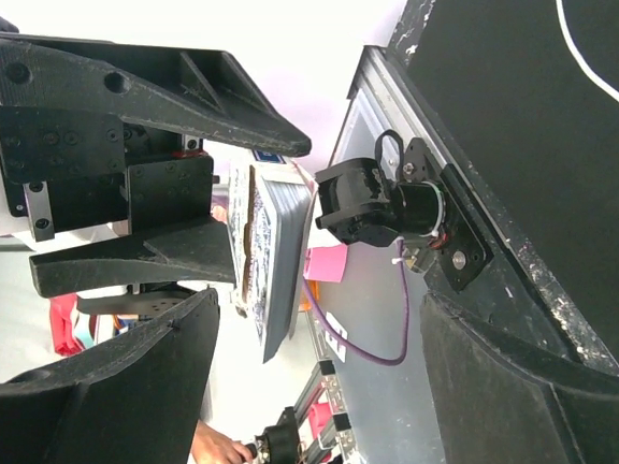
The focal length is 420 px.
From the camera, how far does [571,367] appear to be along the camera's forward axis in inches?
3.09

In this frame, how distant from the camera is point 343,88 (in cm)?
71.3

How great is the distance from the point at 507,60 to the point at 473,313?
254 millimetres

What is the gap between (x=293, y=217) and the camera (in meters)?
0.137

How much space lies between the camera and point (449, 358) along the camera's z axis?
4.38 inches

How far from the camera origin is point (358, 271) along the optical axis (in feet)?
2.351

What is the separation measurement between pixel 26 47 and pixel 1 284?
3.071m

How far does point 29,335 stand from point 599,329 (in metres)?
2.890

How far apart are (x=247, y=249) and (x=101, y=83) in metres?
0.087

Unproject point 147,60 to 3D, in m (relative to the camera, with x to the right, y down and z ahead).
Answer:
(-0.074, -0.078, 0.195)

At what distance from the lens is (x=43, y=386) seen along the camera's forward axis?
65 mm

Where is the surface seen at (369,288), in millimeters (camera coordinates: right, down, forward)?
(97, 92, 681)

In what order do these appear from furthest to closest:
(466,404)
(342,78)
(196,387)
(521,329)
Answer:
(342,78) → (521,329) → (196,387) → (466,404)

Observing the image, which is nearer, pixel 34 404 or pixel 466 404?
pixel 34 404

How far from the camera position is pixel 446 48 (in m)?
0.481

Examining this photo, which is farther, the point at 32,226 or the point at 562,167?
the point at 562,167

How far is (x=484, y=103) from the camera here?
424 millimetres

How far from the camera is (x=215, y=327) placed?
0.478 ft

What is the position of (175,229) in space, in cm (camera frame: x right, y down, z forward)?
(-7.5, -0.1, 23.8)

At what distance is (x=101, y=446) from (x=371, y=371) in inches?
25.69

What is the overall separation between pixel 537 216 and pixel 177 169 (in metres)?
0.304

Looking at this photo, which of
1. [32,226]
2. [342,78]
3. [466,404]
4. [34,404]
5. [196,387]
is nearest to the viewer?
[34,404]

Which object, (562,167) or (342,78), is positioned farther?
(342,78)
